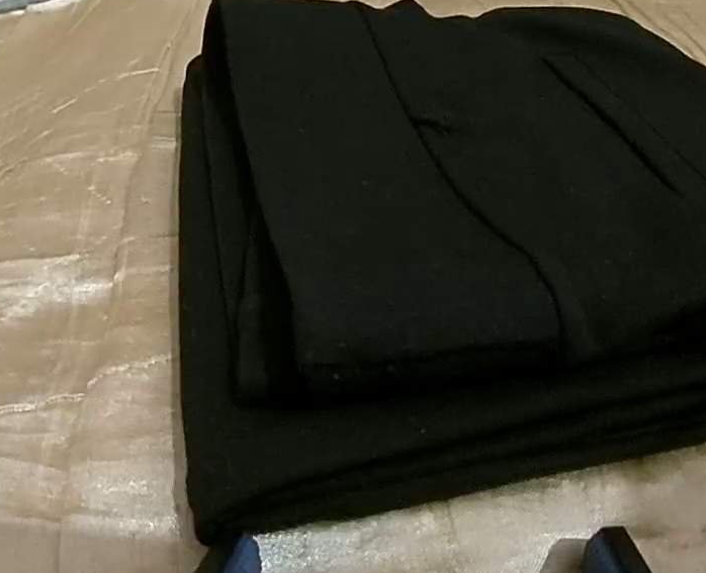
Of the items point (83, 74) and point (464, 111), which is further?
point (83, 74)

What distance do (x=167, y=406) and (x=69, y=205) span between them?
0.095 meters

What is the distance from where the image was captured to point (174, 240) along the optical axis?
179mm

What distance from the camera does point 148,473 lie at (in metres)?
0.125

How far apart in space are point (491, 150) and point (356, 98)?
0.043 m

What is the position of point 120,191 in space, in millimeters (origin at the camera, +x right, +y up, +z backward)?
(-77, 33, -196)

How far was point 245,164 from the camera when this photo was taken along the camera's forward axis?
16.4 cm

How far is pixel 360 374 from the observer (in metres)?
0.109

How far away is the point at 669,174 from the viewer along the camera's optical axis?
0.520 feet

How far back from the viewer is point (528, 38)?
0.220 metres

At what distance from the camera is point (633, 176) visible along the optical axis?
0.157 metres

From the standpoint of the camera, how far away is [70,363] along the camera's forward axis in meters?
0.148

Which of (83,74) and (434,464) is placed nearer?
(434,464)

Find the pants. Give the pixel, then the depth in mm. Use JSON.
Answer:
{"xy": [509, 247], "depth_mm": 130}

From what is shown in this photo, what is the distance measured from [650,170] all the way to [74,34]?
29.7 cm

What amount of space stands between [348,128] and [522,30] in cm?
10.5

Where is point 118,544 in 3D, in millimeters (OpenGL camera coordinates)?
(-49, -51, -114)

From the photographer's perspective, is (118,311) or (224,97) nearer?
(118,311)
